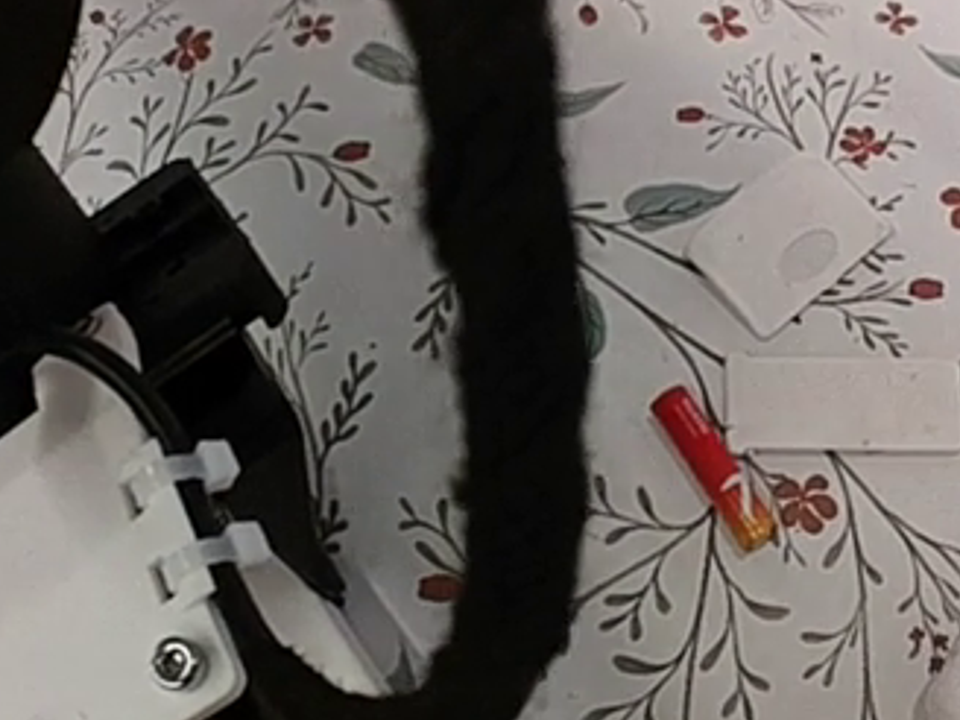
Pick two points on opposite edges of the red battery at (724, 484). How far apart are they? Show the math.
Actual size ≈ 4.4 cm
Edge pixels: (664, 392), (764, 543)
Size in the image = √((764 - 664)² + (543 - 392)²) = 181 px
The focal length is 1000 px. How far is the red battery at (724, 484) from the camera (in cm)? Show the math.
Distance from the camera = focal length · actual size / size in the image = 1000 · 4.4 / 181 = 24.3 cm
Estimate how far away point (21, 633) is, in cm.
12.5
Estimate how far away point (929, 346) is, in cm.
23.3
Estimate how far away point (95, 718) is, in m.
0.118
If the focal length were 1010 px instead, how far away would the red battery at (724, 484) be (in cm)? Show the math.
Distance from the camera = focal length · actual size / size in the image = 1010 · 4.4 / 181 = 24.6 cm
